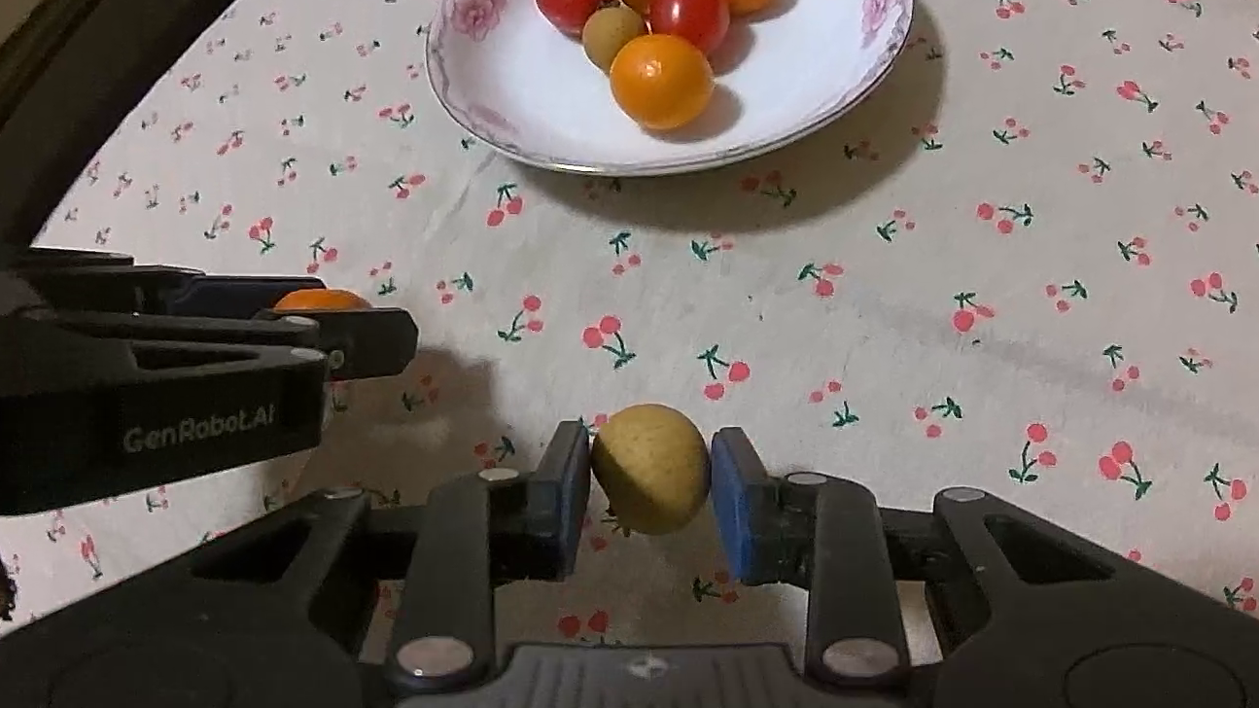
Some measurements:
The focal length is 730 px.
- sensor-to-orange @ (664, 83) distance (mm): 235
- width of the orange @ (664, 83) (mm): 36
